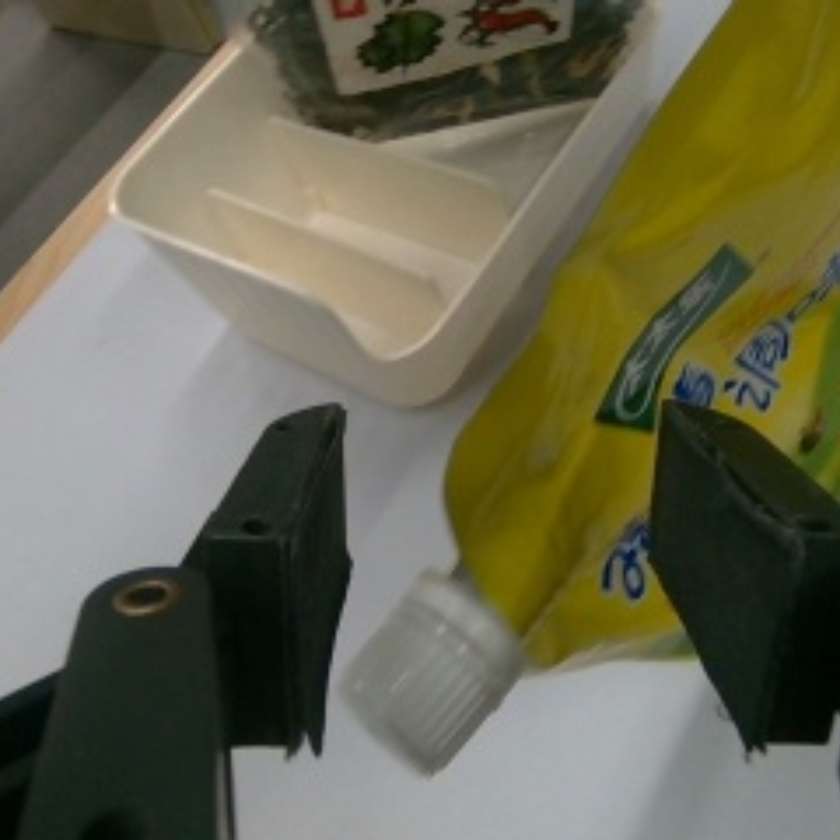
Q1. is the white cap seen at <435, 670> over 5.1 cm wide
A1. Nope.

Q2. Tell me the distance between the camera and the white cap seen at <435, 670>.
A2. 10.2 cm.

